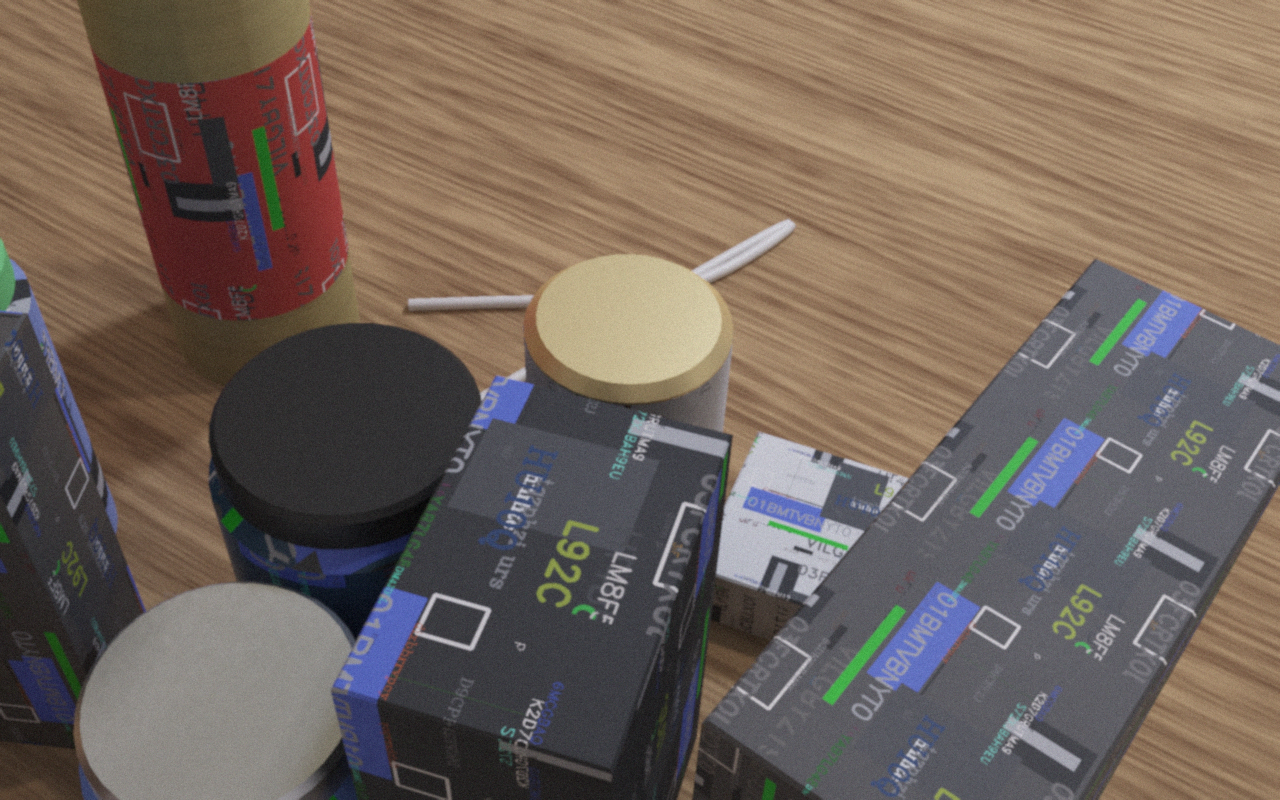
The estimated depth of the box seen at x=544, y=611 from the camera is 33 cm.
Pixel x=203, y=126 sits 49 cm from the camera.
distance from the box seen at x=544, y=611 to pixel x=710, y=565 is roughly 8 cm
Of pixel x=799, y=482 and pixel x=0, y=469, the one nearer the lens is pixel x=0, y=469.
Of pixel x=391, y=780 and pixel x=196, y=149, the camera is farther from pixel x=196, y=149.
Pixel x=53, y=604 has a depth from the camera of 41 cm.
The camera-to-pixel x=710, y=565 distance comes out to 39 cm.
